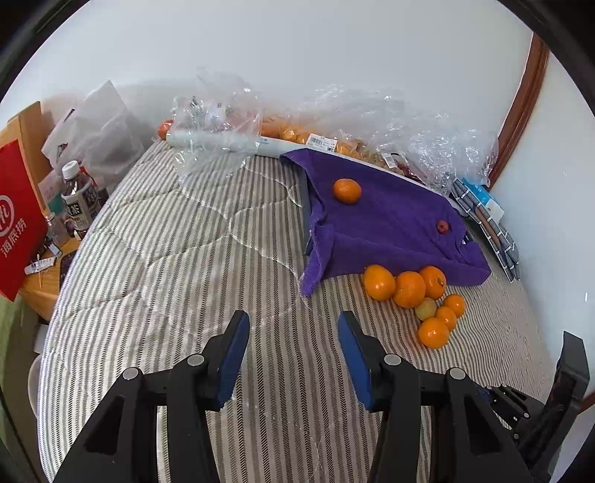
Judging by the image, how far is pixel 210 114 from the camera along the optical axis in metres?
0.282

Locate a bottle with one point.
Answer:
(80,201)

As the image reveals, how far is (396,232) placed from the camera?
1.022 ft

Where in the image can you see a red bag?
[15, 223]

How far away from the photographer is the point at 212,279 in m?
0.198

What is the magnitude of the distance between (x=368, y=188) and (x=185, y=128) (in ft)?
1.010

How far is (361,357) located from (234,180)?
289 millimetres

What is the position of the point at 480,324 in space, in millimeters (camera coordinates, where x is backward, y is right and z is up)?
(-250, 284, -102)

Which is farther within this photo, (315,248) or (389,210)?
(389,210)

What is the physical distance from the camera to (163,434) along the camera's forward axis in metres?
0.102

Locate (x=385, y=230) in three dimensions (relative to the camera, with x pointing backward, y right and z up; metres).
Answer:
(-0.307, 0.130, 0.039)

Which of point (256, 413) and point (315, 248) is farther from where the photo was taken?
point (315, 248)

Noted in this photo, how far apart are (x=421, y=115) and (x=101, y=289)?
64.6cm

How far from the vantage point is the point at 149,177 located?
0.872 feet

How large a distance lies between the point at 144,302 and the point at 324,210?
230 mm

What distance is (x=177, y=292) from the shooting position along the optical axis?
180 mm

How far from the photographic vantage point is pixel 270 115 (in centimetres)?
42.0

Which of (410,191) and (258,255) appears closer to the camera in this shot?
(258,255)

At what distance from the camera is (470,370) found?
19.2cm
